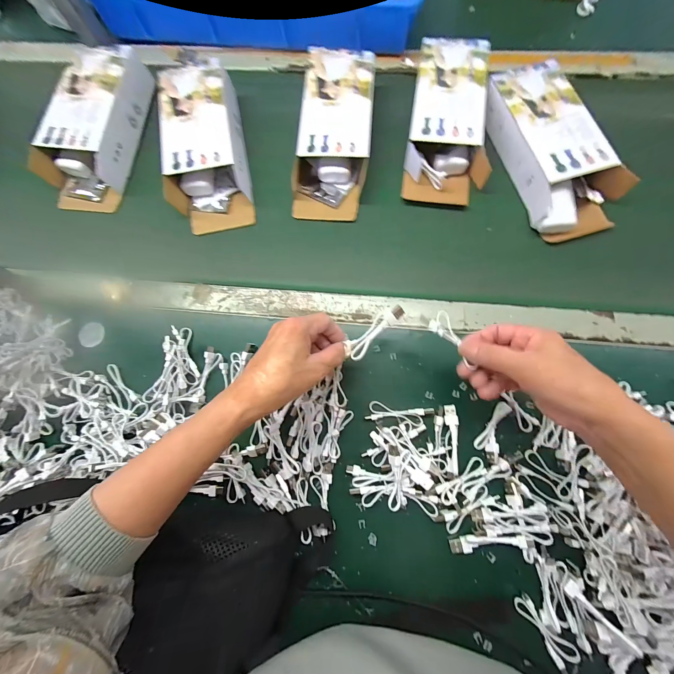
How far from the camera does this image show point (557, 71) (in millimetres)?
412

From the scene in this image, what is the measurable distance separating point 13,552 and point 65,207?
1.569 ft

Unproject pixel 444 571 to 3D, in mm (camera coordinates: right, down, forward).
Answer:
(117, 256, 319)

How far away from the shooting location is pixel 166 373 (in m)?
0.36

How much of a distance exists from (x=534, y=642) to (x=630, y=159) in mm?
663

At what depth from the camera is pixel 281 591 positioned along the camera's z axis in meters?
0.29

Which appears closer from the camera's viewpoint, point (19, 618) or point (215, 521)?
point (19, 618)

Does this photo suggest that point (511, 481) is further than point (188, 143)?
No

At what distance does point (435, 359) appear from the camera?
366 millimetres

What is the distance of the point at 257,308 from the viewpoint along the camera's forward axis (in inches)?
15.79

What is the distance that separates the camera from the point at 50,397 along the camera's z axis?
1.166 ft

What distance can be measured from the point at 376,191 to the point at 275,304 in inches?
8.97

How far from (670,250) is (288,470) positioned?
2.277 ft

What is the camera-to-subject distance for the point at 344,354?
30.2cm

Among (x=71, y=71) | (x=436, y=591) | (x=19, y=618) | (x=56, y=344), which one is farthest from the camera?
(x=71, y=71)

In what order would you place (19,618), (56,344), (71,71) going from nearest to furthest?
(19,618), (56,344), (71,71)

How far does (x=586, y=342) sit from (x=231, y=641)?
1.685 feet

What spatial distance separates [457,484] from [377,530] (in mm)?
104

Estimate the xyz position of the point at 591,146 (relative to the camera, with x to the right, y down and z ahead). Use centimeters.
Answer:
(33.0, -24.7, 37.8)

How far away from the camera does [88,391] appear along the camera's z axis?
0.36m

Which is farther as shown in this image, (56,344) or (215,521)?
(56,344)

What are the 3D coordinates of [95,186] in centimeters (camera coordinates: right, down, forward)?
(-37.4, -23.3, 45.1)

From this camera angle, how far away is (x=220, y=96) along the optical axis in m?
0.43
